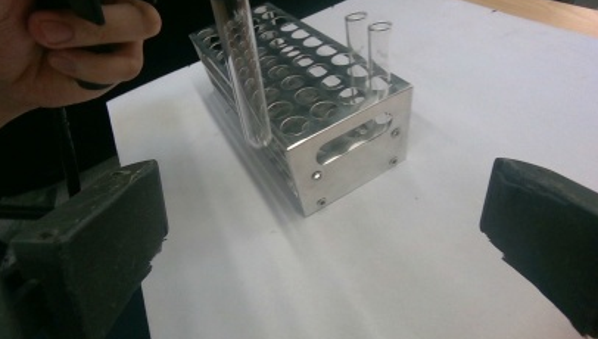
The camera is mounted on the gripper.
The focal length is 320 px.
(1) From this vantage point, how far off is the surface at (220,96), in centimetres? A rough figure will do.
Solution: Close to 40 centimetres.
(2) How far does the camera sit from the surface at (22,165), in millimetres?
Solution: Roughly 1197 millimetres.
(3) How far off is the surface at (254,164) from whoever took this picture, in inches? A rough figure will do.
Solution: The camera is 12 inches from the surface at (254,164).
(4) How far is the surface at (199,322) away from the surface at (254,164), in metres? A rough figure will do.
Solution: It's about 0.14 metres.
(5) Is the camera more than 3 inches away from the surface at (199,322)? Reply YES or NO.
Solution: YES.
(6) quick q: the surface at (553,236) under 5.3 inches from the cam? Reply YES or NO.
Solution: YES.
